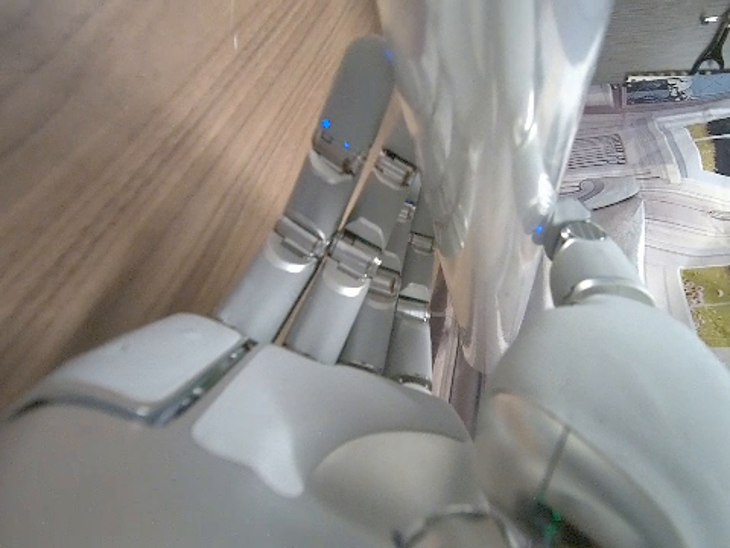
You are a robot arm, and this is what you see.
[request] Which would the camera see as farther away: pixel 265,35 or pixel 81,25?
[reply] pixel 265,35
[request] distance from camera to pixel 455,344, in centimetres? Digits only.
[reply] 58.2
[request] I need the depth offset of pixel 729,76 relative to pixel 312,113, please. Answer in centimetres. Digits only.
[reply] 46.5
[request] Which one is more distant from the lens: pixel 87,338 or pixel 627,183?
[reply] pixel 627,183
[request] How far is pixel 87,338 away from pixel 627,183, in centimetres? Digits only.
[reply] 82.4
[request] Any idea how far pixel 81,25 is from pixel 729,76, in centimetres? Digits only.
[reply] 118.0
